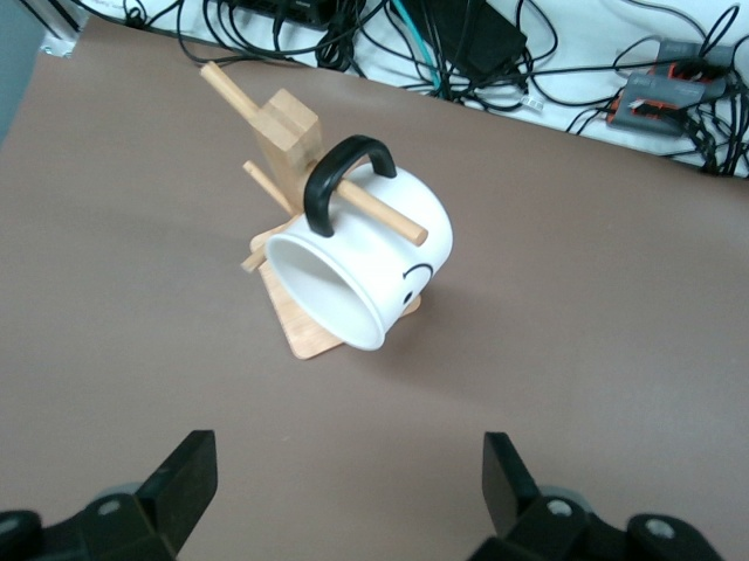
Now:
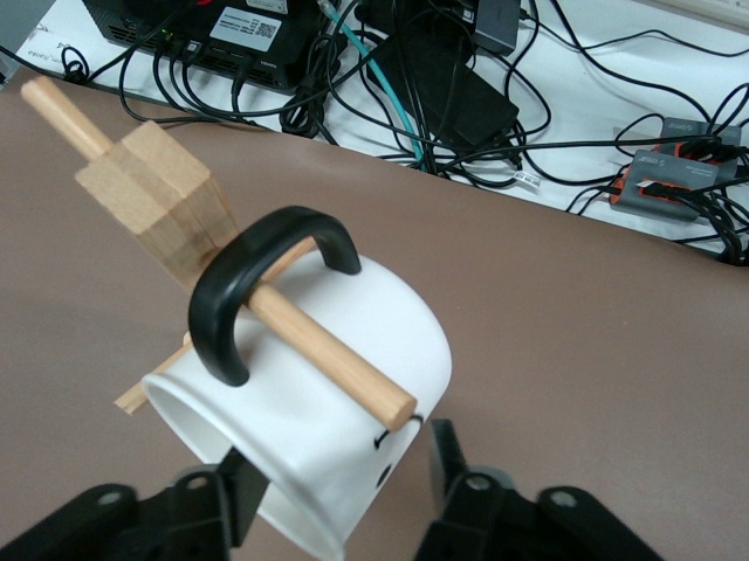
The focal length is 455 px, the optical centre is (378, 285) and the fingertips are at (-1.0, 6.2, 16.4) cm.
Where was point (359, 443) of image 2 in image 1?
[395, 269]
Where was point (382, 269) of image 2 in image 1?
[409, 175]
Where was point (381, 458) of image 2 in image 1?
[406, 285]
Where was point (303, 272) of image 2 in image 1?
[361, 177]
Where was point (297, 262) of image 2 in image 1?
[355, 170]
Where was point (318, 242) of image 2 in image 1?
[371, 157]
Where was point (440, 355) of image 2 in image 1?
[445, 230]
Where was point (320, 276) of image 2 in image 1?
[371, 178]
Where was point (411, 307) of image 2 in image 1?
[425, 198]
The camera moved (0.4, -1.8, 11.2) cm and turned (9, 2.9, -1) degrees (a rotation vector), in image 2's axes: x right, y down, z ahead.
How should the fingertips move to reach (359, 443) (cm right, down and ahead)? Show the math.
In image 1: (395, 269)
Lens distortion: small
Without the rotation = (395, 269) rotated by (-9, -2.9, 1) degrees = (372, 341)
Shift in y = 341 − 443 = -102 px
Pixels from centre = 341 − 285 = 56 px
Depth = (focal length × move down − pixels from centre × move ahead) / shift = (455 × (-1.8) − 56 × 11.2) / (-102) = (-819 − 627.2) / (-102) = -1446.2 / (-102) = 14.2 cm
Right of the camera = (x − centre x) × depth / focal length = (359 − 378) × 14.2 / 455 = -0.6 cm
Down from the camera = (y − centre y) × depth / focal length = (443 − 285) × 14.2 / 455 = 4.9 cm
Offset = (right, down, depth) − fingertips = (-0.6, 4.9, 14.2) − (-1.0, 6.2, 16.4) = (0.4, -1.3, -2.2) cm
Between the fingers? maybe
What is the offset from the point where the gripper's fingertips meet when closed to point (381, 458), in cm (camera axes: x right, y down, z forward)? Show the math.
In image 1: (406, 285)
Lens distortion: small
Without the rotation = (406, 285) rotated by (-9, -2.9, 1) degrees = (382, 357)
Shift in y = 357 − 458 = -101 px
Pixels from centre = 357 − 285 = 72 px
Depth = (focal length × move down − pixels from centre × move ahead) / shift = (455 × (-1.8) − 72 × 11.2) / (-101) = (-819 − 806.4) / (-101) = -1625.4 / (-101) = 16.1 cm
Right of the camera = (x − centre x) × depth / focal length = (381 − 378) × 16.1 / 455 = 0.1 cm
Down from the camera = (y − centre y) × depth / focal length = (458 − 285) × 16.1 / 455 = 6.1 cm
Offset = (right, down, depth) − fingertips = (0.1, 6.1, 16.1) − (-1.0, 6.2, 16.4) = (1.1, -0.1, -0.3) cm
Between the fingers? yes
